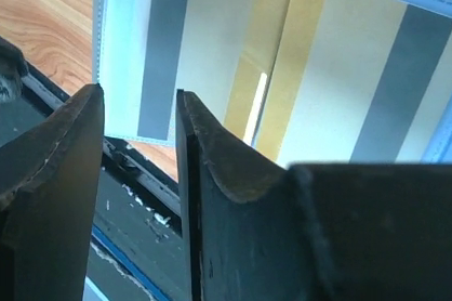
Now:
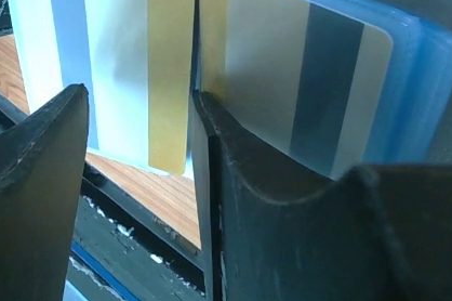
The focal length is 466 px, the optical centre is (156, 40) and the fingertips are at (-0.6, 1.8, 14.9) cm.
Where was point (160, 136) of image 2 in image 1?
[233, 121]
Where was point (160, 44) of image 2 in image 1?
[252, 39]
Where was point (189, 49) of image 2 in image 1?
[272, 42]
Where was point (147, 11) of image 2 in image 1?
[250, 7]
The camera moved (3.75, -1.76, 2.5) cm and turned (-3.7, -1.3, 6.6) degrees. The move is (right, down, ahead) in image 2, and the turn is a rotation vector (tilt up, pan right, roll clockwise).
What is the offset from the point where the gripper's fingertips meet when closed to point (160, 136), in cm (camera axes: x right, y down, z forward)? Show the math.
In image 1: (233, 121)
Lens distortion: small
Corrected for the turn = (233, 121) rotated by (3.7, 1.3, -6.6) degrees = (250, 81)
Disparity in x = 250 − 160 = 90 px
Pixels from centre = 250 − 156 = 94 px
Depth = (focal length × move right − pixels from centre × move ahead) ÷ disparity = (466 × 3.75 − 94 × 2.5) ÷ 90 = (1747.5 − 235) ÷ 90 = 1512.5 ÷ 90 = 16.8 cm
Right of the camera = (x − centre x) × depth ÷ focal length = (160 − 156) × 16.8 ÷ 466 = 0.1 cm
Down from the camera = (y − centre y) × depth ÷ focal length = (136 − 40) × 16.8 ÷ 466 = 3.5 cm
From the fingertips = (right, down, depth) − fingertips = (0.1, 3.5, 16.8) − (-0.6, 1.8, 14.9) = (0.7, 1.7, 1.9) cm
Would closing now pinch that exact spot? no
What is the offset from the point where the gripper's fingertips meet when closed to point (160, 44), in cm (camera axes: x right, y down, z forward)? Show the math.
In image 1: (252, 39)
Lens distortion: small
Corrected for the turn = (252, 39) rotated by (3.7, 1.3, -6.6) degrees = (261, -3)
Disparity in x = 261 − 160 = 101 px
Pixels from centre = 261 − 156 = 105 px
Depth = (focal length × move right − pixels from centre × move ahead) ÷ disparity = (466 × 3.75 − 105 × 2.5) ÷ 101 = (1747.5 − 262.5) ÷ 101 = 1485 ÷ 101 = 14.7 cm
Right of the camera = (x − centre x) × depth ÷ focal length = (160 − 156) × 14.7 ÷ 466 = 0.1 cm
Down from the camera = (y − centre y) × depth ÷ focal length = (44 − 40) × 14.7 ÷ 466 = 0.1 cm
From the fingertips = (right, down, depth) − fingertips = (0.1, 0.1, 14.7) − (-0.6, 1.8, 14.9) = (0.7, -1.7, -0.2) cm
Would closing now pinch that exact spot? maybe
